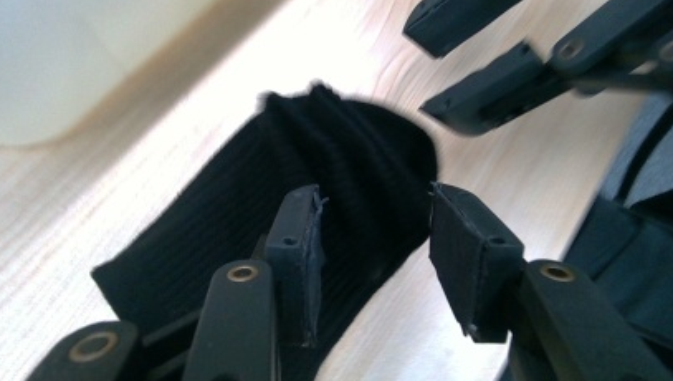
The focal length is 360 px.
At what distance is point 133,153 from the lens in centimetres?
15.4

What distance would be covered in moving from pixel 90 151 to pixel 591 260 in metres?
0.30

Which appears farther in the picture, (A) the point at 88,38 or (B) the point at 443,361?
(B) the point at 443,361

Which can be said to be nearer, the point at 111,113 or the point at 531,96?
the point at 531,96

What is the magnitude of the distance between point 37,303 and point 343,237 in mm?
121

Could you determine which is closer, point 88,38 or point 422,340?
point 88,38

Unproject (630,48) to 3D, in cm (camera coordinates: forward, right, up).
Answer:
(8.7, 7.2, 3.5)

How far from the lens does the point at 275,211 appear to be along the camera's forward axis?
0.456ft

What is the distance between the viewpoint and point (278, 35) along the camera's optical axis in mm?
176

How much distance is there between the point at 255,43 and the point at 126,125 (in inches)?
2.74

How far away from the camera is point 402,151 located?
0.16 m

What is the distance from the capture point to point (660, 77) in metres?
0.08

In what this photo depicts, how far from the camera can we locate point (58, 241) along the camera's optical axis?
143 millimetres

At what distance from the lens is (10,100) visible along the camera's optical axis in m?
0.12

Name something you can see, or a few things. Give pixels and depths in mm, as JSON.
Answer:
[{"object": "sock", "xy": [353, 169], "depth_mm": 141}]

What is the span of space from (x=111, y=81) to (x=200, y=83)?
1.40 inches

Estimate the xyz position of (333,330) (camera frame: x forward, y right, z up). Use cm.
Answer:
(14.7, -0.1, -5.7)

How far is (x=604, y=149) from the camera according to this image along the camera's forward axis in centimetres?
19.3
